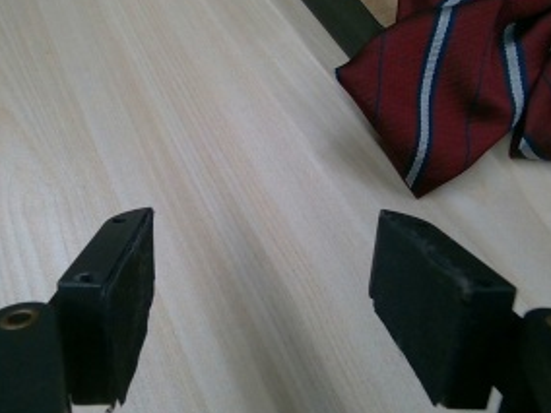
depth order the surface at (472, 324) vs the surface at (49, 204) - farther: The surface at (49, 204).
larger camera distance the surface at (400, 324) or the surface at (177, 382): The surface at (177, 382).
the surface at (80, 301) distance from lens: 7 cm.
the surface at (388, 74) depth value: 16 cm.
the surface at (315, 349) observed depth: 16 cm.
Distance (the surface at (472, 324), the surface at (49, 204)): 16 cm.
